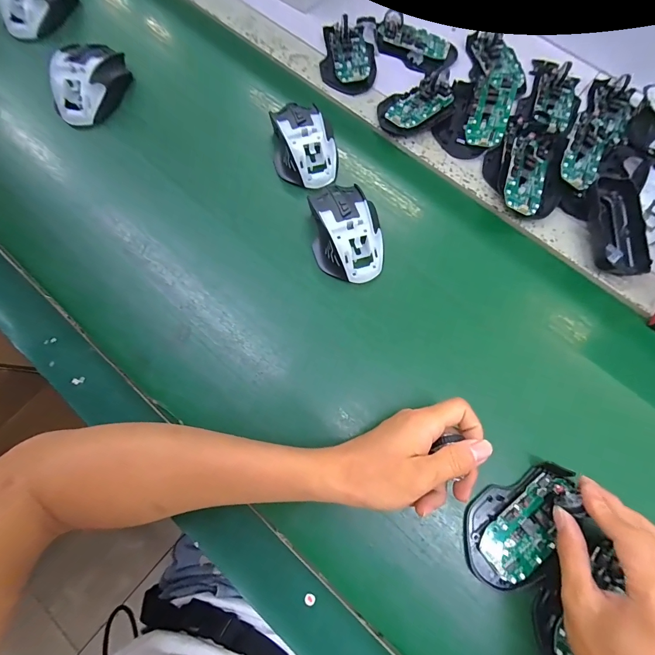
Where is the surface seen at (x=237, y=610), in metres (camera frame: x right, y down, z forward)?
(-0.098, 0.310, 0.362)

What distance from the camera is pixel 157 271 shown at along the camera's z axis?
1.148ft

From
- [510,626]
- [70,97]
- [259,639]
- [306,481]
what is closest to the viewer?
[306,481]

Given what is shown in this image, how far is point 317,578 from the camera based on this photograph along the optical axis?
0.275 m

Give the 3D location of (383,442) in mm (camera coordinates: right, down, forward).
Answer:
(42, 85, 245)

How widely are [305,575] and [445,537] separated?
123 millimetres

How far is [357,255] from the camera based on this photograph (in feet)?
1.149

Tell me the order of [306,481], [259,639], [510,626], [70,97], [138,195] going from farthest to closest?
[138,195] → [70,97] → [259,639] → [510,626] → [306,481]

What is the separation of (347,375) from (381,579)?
0.178 m

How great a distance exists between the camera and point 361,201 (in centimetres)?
34.9

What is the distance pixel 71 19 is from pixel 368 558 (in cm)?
76.5

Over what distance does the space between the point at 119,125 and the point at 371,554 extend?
566mm

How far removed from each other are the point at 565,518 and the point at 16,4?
833 mm

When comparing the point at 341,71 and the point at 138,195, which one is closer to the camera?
the point at 341,71

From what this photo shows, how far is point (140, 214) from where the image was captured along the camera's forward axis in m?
0.534

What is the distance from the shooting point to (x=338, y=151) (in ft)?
1.303

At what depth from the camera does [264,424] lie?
0.319m

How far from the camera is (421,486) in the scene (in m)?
0.228

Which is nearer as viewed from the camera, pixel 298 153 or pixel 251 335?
pixel 251 335

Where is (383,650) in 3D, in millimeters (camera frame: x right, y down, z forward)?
(45, 256, 262)

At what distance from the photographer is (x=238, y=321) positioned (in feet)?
1.112

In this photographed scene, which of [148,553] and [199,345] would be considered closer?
[199,345]

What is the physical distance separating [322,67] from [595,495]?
1.834 ft
